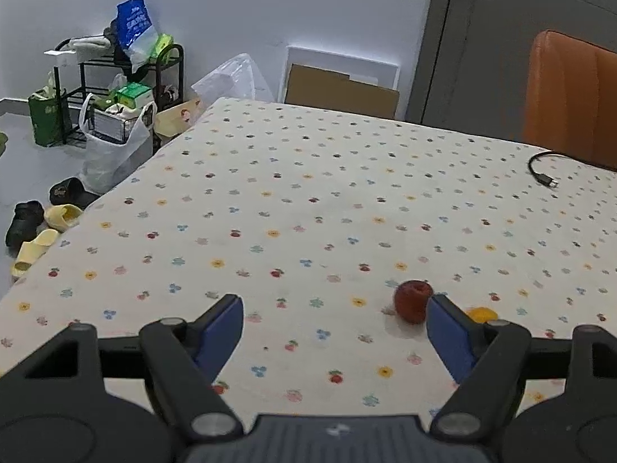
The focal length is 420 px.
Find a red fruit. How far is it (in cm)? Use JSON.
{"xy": [412, 295], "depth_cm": 22.8}
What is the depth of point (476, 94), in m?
1.617
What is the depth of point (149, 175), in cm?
32.1
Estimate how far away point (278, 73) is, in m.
1.685
